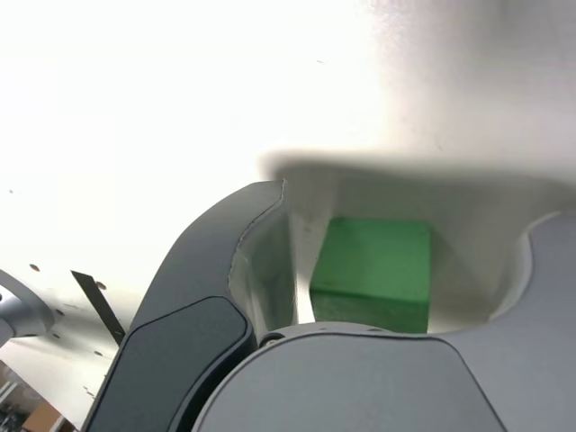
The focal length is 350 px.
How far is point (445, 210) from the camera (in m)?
0.133
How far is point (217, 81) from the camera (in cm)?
12.8
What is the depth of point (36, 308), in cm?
31.4
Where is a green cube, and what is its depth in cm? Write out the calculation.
Position in the image: (371, 278)
Edge pixels: (314, 271), (429, 278)
Apparent span = √((429 - 314)² + (278 - 271)²) = 115 px
Actual span ≈ 3.9 cm
Distance from the camera = focal length × actual span / apparent span = 350 × 3.9 / 115 = 11.9 cm
